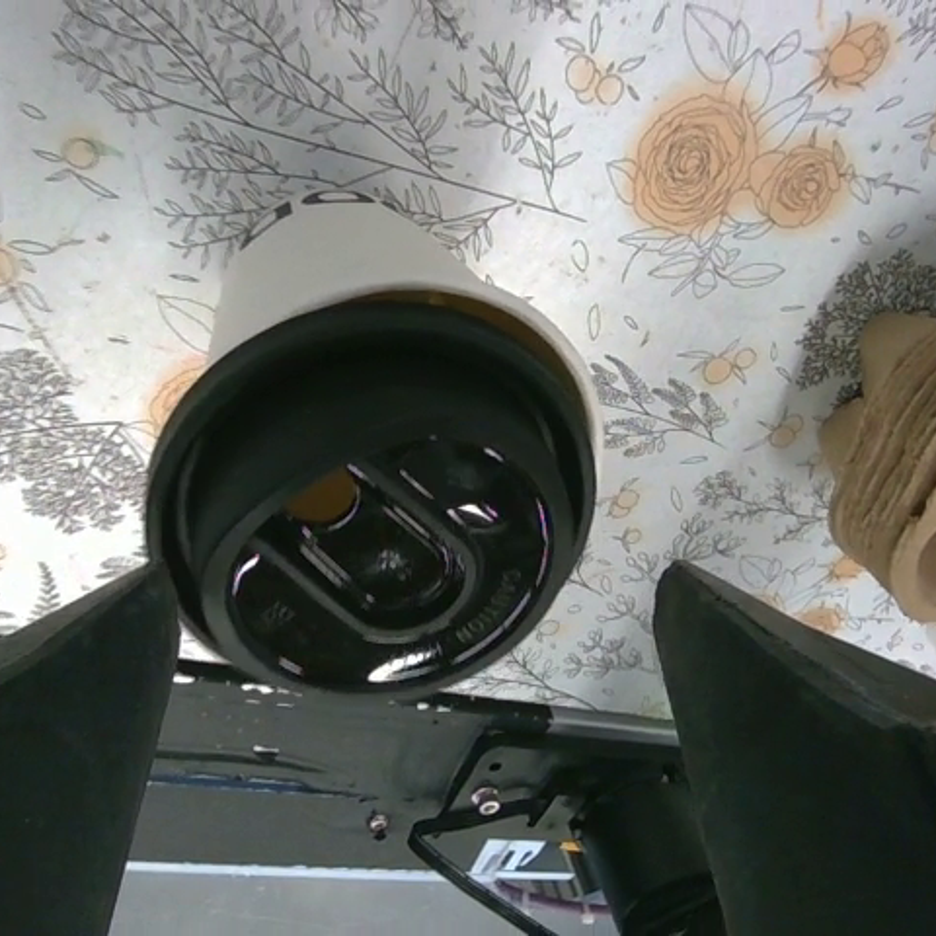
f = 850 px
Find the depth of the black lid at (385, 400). 5.5 inches
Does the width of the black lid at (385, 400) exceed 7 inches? No
